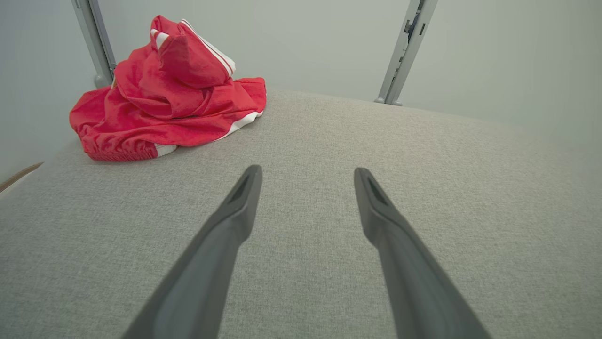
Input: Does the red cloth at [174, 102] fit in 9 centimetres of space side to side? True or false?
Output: False
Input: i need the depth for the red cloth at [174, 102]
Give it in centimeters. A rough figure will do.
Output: About 26 centimetres
